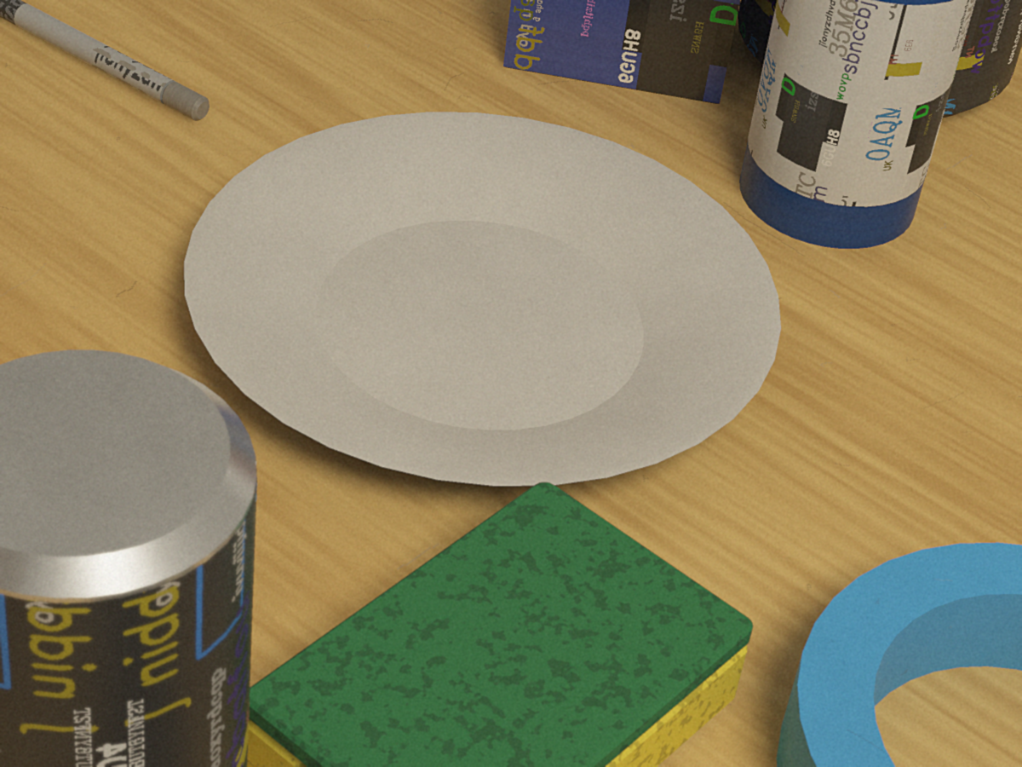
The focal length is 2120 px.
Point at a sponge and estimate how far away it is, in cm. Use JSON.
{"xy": [511, 656], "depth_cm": 43.6}
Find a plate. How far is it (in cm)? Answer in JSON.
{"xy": [482, 298], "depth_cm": 55.9}
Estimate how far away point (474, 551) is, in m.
0.458
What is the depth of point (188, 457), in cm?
31.3
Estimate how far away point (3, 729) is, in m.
0.315
